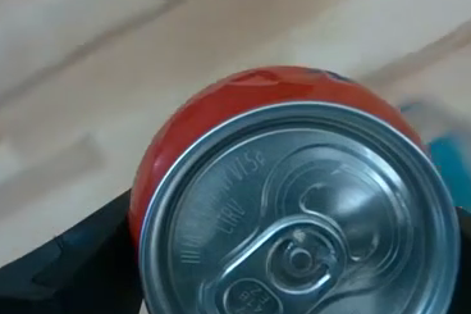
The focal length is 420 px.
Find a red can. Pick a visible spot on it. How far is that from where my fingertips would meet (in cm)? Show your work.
Where the fingertips would meet: pixel (278, 206), depth ~ 11.0 cm
Red can: pixel (292, 212), depth ~ 7.8 cm
Forward = object depth - fingertip depth = 7.8 - 11.0 = -3.2 cm
Right of the fingertips ~ 0.0 cm
Down from the fingertips ~ -0.4 cm
Total distance = sqrt(forward**2 + right**2 + down**2) = sqrt((-3.2)**2 + 0.0**2 + (-0.4)**2) = 3.2 cm
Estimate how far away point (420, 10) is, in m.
0.240
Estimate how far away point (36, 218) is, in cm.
29.7
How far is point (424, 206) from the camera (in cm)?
7.7
